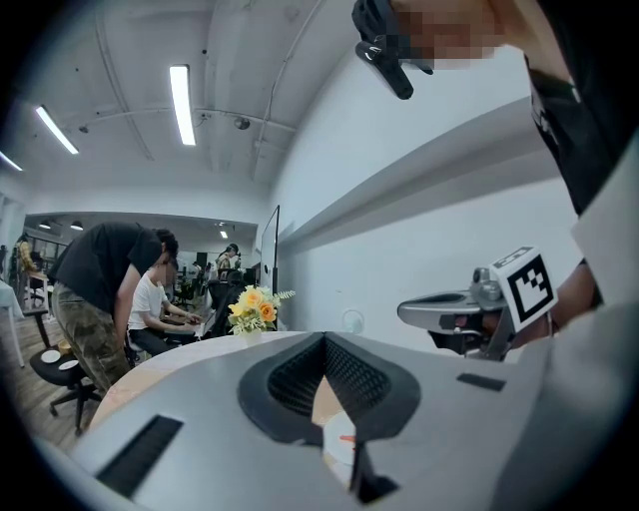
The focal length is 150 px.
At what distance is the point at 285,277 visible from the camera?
207.2cm

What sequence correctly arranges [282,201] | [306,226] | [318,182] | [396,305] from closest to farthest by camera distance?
[396,305] → [318,182] → [306,226] → [282,201]

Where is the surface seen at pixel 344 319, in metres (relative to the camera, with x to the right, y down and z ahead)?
(0.091, 0.240, 0.541)

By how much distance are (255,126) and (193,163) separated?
75.15 inches

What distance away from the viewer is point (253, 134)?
6.224 feet

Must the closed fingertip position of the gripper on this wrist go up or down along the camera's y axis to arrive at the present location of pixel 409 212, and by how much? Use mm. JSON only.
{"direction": "up", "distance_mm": 242}

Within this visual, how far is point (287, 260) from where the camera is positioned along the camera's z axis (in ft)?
6.60

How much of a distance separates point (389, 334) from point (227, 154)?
140.13 inches

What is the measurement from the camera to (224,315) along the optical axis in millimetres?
1159

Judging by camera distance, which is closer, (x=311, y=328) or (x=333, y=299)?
(x=333, y=299)

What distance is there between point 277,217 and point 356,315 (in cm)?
109.2

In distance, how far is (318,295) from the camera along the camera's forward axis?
1212 millimetres

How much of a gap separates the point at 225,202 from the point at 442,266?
11.740 ft

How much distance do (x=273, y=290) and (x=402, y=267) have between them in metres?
0.99

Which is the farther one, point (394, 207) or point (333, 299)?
point (333, 299)

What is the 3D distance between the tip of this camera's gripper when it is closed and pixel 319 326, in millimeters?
1185

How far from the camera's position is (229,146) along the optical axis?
209.0cm

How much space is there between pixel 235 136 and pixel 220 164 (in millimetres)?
914

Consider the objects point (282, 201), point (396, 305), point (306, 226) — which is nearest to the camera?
point (396, 305)

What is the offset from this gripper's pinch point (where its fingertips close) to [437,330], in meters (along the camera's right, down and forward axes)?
(0.129, 0.034, 0.030)

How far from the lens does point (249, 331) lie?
0.34 metres

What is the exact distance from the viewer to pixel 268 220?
2.97 metres

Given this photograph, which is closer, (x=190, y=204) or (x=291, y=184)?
(x=291, y=184)

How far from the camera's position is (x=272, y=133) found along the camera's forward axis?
1.81 metres

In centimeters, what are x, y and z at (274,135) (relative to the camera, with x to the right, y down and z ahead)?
(-70.7, -183.7, 185.0)

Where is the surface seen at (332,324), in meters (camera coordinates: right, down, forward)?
(0.084, 0.482, 1.005)

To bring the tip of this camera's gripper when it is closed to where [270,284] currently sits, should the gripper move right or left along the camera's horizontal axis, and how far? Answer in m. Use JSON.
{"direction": "left", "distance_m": 0.470}
